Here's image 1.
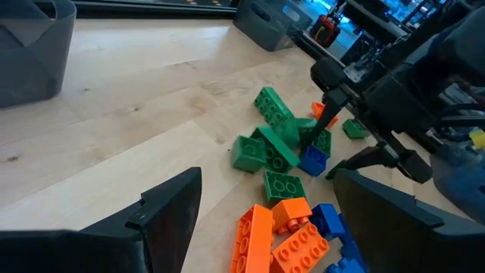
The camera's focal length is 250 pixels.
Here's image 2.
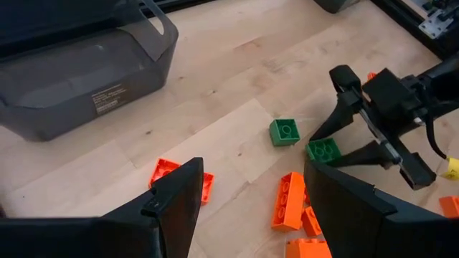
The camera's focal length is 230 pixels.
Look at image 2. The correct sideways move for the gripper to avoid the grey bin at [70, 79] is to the right.
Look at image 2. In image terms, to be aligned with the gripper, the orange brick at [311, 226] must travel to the left.
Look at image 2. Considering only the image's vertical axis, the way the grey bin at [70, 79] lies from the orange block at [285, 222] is up.
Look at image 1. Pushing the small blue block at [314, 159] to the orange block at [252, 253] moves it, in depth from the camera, closer
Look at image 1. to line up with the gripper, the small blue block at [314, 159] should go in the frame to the left.
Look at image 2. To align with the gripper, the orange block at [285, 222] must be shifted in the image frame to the left.
